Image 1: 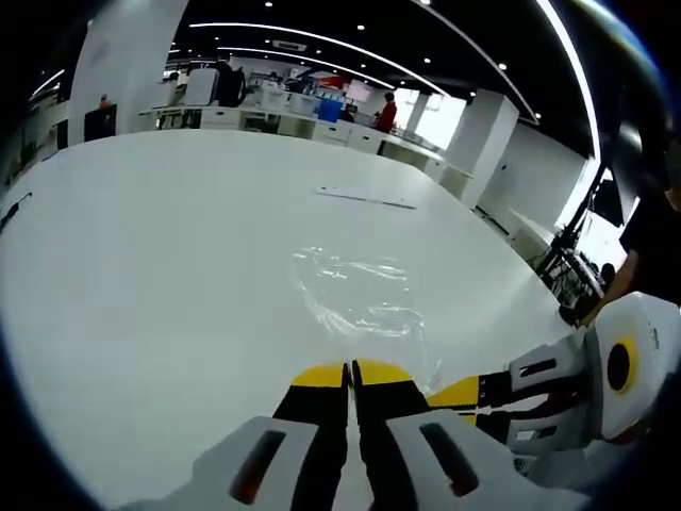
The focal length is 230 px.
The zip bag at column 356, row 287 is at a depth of 11.2 inches.
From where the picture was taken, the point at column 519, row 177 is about 143.5 inches away.
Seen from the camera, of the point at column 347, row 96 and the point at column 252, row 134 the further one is the point at column 347, row 96.
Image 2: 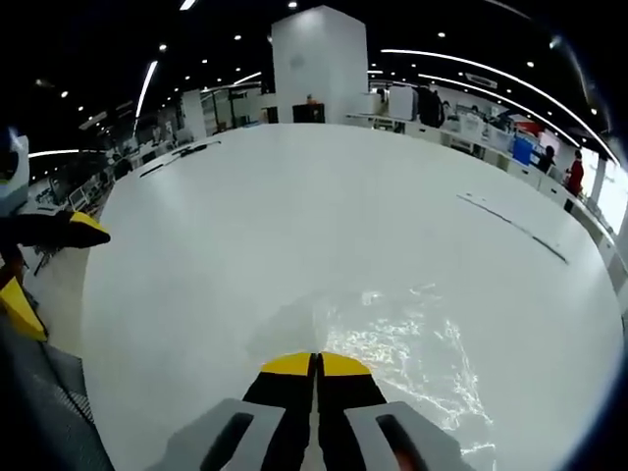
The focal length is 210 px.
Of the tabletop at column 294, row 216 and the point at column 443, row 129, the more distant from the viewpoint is the point at column 443, row 129.
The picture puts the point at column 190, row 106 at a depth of 149.5 inches.
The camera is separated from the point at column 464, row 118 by 53.0 inches.
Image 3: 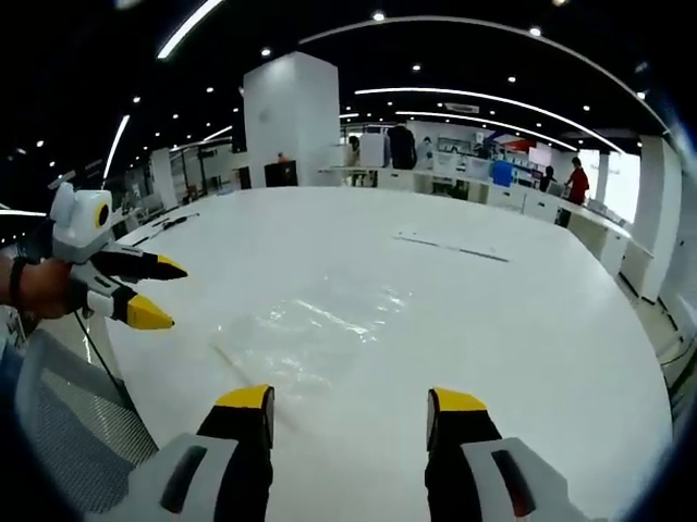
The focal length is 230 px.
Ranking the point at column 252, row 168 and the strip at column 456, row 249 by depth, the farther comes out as the point at column 252, row 168.
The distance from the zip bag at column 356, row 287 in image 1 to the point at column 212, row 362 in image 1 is 7.5 inches.
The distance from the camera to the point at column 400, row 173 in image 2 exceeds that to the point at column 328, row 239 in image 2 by 6.3 inches.
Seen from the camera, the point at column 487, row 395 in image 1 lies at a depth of 4.0 inches.
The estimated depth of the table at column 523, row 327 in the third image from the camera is 9.8 inches.
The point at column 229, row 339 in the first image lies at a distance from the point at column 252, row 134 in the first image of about 35.2 inches.
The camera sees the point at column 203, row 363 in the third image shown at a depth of 8.7 inches.
